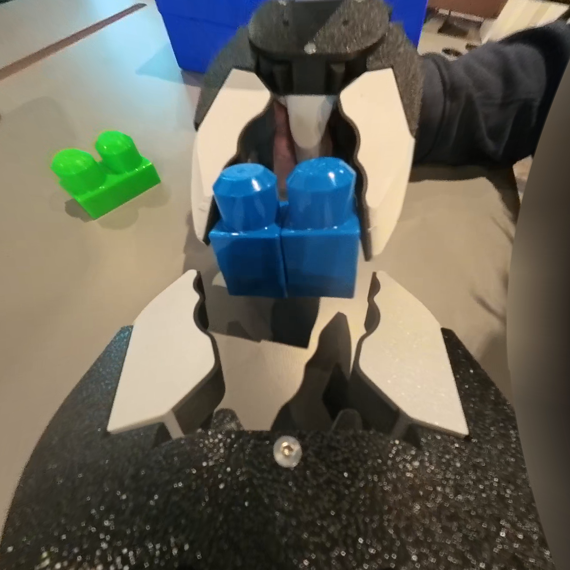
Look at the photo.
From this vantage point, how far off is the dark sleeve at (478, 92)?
0.217 meters.
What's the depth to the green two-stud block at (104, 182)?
0.186 meters.
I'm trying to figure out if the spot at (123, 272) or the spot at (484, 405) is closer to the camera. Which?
The spot at (484, 405).
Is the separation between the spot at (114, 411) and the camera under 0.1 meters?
Yes.
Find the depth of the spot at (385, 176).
0.099 meters.
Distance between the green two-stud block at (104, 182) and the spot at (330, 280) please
0.195 meters.
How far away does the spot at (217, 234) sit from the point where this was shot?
0.101 meters.
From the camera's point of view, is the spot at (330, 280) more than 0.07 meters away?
Yes.
